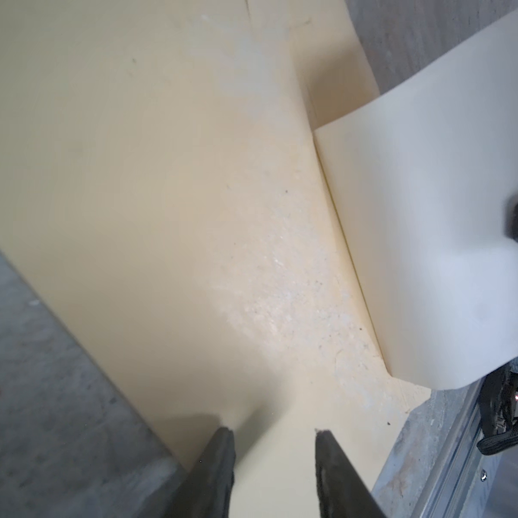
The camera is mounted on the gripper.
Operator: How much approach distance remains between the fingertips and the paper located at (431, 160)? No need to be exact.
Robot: 2 inches
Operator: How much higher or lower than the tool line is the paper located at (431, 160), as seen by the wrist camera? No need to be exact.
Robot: 3 inches up
